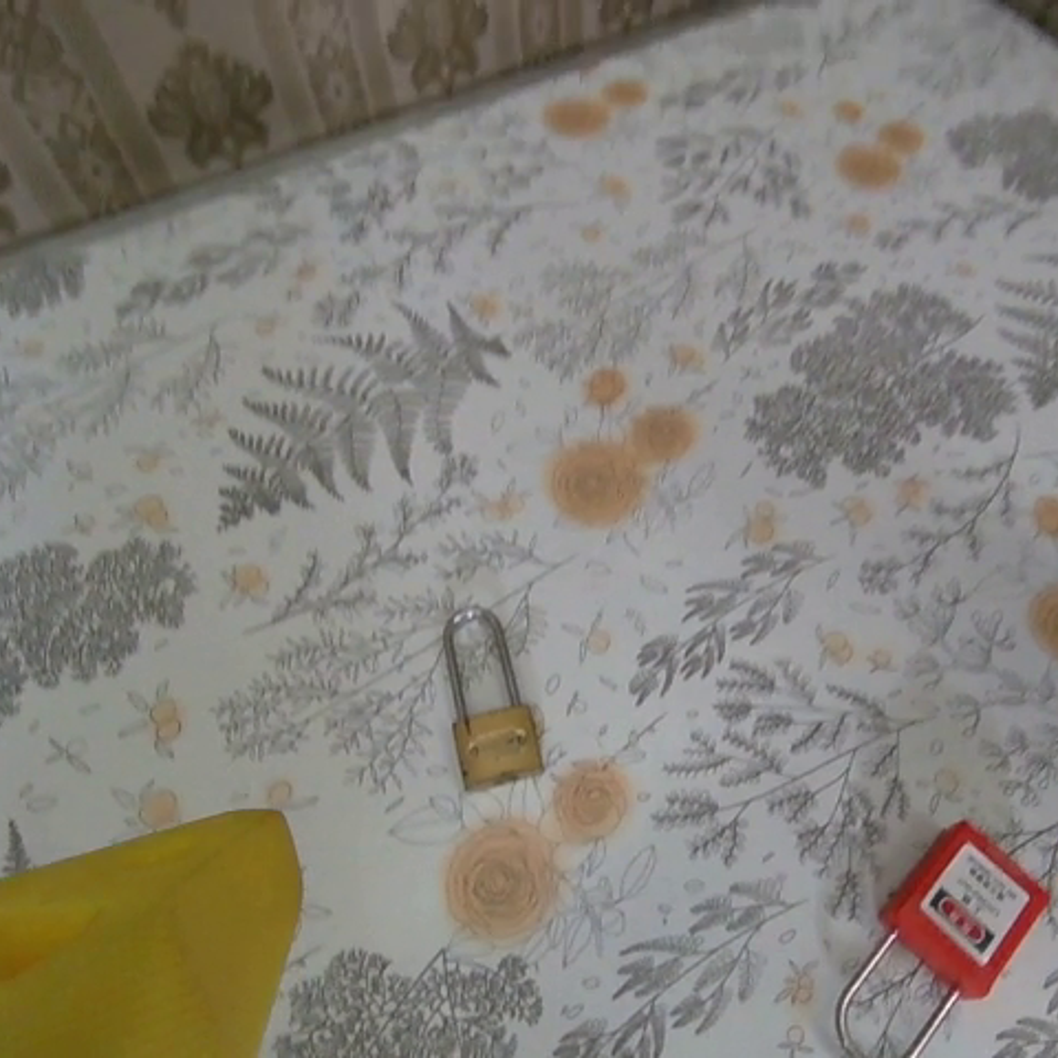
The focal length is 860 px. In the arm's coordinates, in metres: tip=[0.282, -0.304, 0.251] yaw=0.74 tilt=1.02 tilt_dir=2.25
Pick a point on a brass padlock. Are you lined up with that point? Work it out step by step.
Brass padlock: at (494, 746)
Spot straight below the gripper: (614, 1001)
Error right in the image ≈ -0.047 m
Error up in the image ≈ 0.084 m
Image right, in the arm's axes = (cos(yaw), sin(yaw)) = (cos(0.74), sin(0.74)) = (0.738, 0.674)
Image up, in the arm's axes = (-sin(yaw), cos(yaw)) = (-0.674, 0.738)
Move = error right * image right + error up * image up = -0.047 * (0.738, 0.674) + 0.084 * (-0.674, 0.738) = (-0.091, 0.030) m
Goal = tip + move = (0.282, -0.304) + (-0.091, 0.030) = (0.191, -0.274) m
Length of the move = sqrt((-0.091)^2 + 0.030^2) = 0.096 m
Lined up (within 0.02 m)? 0.096 >= 0.02, so no
